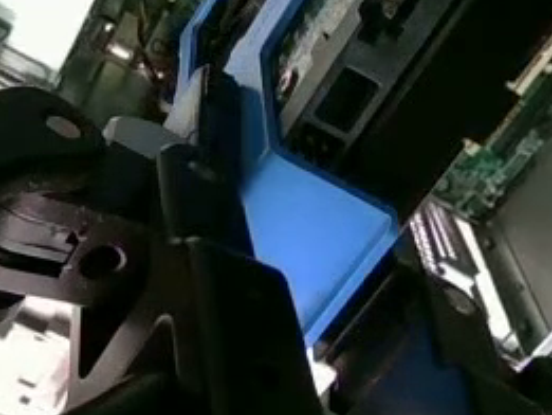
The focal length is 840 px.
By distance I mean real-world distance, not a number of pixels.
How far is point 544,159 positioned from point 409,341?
38.0cm

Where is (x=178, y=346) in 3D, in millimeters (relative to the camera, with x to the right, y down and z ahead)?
(-10, 15, 88)

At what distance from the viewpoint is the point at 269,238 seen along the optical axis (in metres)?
0.133

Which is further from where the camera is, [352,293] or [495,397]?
[352,293]

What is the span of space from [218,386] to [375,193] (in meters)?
0.063

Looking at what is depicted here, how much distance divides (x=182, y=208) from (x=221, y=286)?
1.9 cm

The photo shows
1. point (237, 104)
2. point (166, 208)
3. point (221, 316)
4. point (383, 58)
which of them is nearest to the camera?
point (221, 316)

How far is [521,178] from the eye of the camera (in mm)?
493

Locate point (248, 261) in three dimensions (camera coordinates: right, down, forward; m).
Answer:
(-0.003, 0.006, 0.098)

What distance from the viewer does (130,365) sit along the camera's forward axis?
0.099 m

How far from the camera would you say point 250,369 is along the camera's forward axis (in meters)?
0.083

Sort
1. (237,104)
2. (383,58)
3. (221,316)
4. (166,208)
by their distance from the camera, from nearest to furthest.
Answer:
(221,316), (166,208), (383,58), (237,104)

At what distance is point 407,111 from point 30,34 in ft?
0.708

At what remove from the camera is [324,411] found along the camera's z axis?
0.092m

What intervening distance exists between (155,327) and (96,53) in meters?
0.344

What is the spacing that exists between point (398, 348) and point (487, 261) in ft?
1.181

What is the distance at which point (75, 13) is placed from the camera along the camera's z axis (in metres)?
0.304

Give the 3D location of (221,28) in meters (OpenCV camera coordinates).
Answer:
(-0.014, -0.046, 0.214)

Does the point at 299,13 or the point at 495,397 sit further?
the point at 299,13

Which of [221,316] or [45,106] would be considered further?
[45,106]

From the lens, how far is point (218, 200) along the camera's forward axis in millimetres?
113

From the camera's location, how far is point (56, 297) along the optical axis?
0.351ft

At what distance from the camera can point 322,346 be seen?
13.9 centimetres
